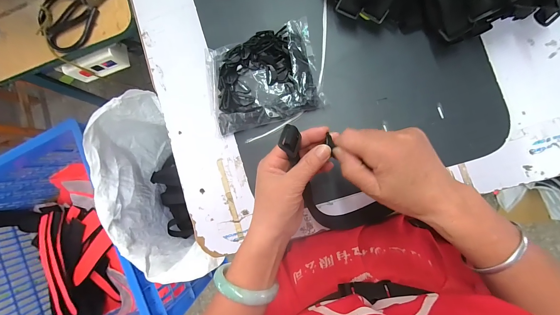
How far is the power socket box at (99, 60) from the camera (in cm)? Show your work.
Endpoints: (63, 73), (126, 48)
True span ~ 13.4 cm
Span in the image = sqrt((126 - 63)**2 + (73 - 48)**2) = 68 px
Focal length ~ 250 px
Depth = focal length * true span / span in the image = 250 * 13.4 / 68 = 49.3 cm
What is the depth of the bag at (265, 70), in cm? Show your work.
Endpoints: (212, 88), (314, 64)
True span ~ 16.2 cm
Span in the image = sqrt((314 - 212)**2 + (88 - 64)**2) = 105 px
Depth = focal length * true span / span in the image = 250 * 16.2 / 105 = 38.6 cm
